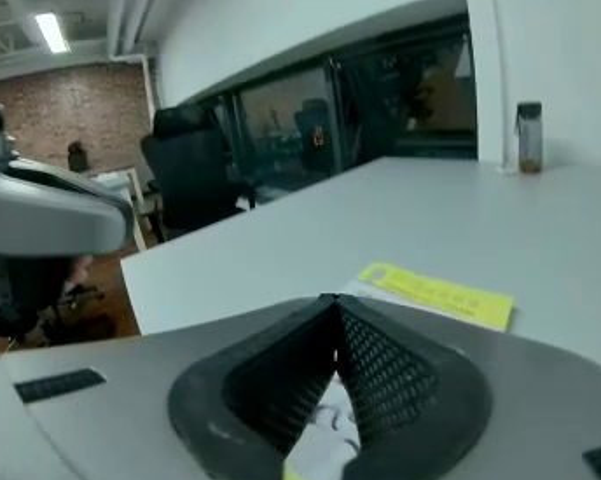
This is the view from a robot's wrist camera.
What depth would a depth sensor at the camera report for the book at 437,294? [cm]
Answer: About 28.2 centimetres.
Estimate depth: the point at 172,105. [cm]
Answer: Estimated at 302.7 centimetres.
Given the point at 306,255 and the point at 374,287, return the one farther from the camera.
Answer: I'd go with the point at 306,255.
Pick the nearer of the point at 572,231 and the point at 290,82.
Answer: Going with the point at 572,231.
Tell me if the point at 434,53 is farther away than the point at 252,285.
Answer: yes
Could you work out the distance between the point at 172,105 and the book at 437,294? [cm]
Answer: Around 375.1 centimetres, point to point.
